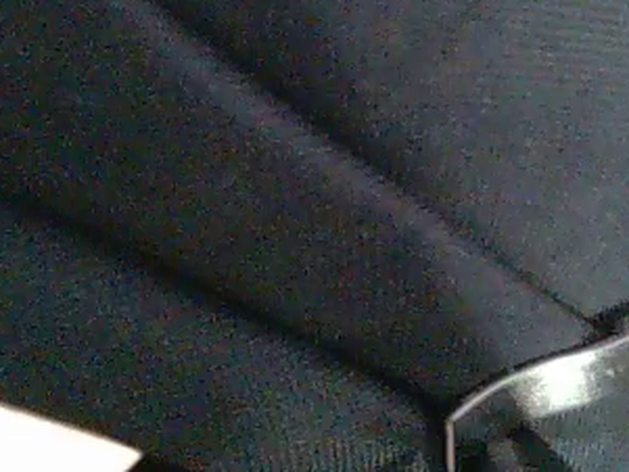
### dist point 189,255 to point 304,429? Give it in inches.
0.9 inches.

### What distance separates point 623,343 from the camera? Give it in inches.
4.4 inches.

### What distance separates point 245,245 from the camera? Give it in inches.
3.2 inches.

### Depth of point 182,65 from the viewer? Give it in inches.
2.9 inches.

### Please tell me the depth of point 345,324 as seen from the camera. Give it in inches.
3.6 inches.

### Find the distance between point 337,452 and point 345,324. Give it in inches.
0.6 inches.

